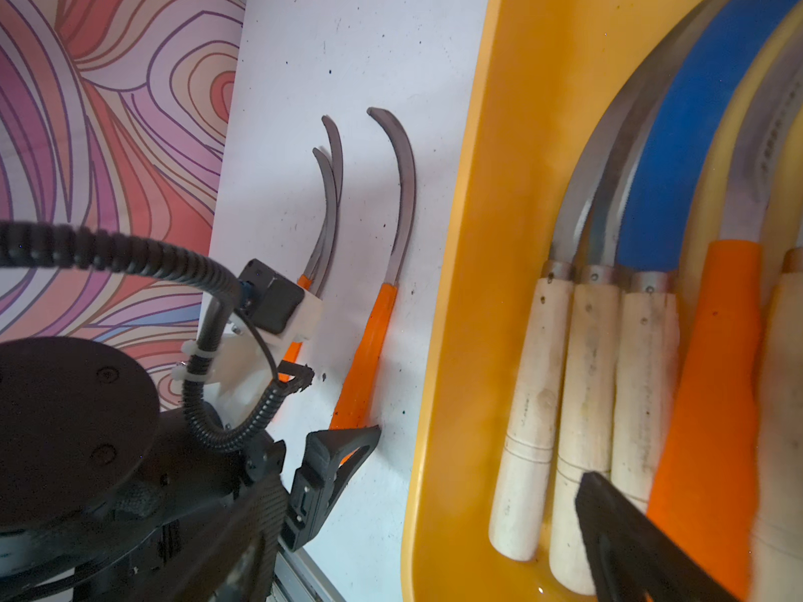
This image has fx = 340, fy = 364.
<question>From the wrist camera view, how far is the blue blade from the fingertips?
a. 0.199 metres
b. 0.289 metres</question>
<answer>a</answer>
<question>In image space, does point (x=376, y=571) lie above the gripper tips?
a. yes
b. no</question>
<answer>b</answer>
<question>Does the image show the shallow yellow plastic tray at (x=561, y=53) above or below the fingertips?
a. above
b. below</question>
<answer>a</answer>
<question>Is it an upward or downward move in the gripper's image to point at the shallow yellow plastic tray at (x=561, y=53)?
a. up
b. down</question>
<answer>a</answer>
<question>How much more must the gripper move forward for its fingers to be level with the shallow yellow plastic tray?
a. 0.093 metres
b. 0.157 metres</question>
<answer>b</answer>
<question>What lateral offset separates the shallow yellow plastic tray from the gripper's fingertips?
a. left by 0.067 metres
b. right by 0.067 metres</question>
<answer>b</answer>
